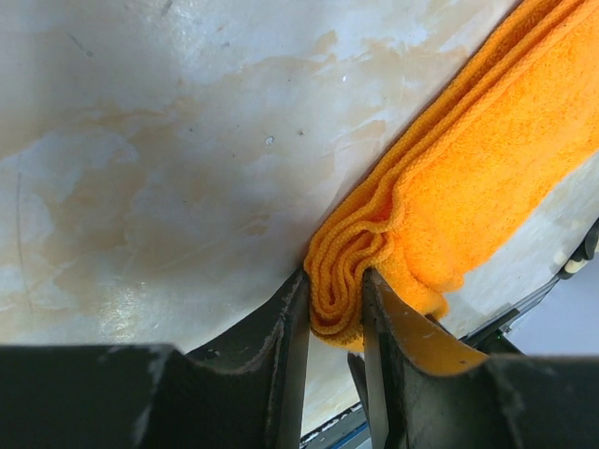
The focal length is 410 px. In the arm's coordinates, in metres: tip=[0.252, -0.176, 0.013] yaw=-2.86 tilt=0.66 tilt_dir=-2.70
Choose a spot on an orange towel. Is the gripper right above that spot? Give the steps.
Orange towel: pixel (560, 79)
Where the gripper would land: (334, 276)
Error right in the picture ≈ 0.104 m
Error up in the picture ≈ 0.050 m
Picture right, in the arm's axes = (cos(yaw), sin(yaw)) = (cos(-2.86), sin(-2.86)) = (-0.961, -0.278)
Picture up, in the arm's axes = (-sin(yaw), cos(yaw)) = (0.278, -0.961)
Move = error right × picture right + error up × picture up = 0.104 × (-0.961, -0.278) + 0.050 × (0.278, -0.961) = (-0.086, -0.077) m
New position = tip + move = (0.252, -0.176) + (-0.086, -0.077) = (0.166, -0.253) m
Distance to move = √((-0.086)² + (-0.077)²) = 0.115 m
Lined up (within 0.02 m)? 0.115 ≥ 0.02, so no
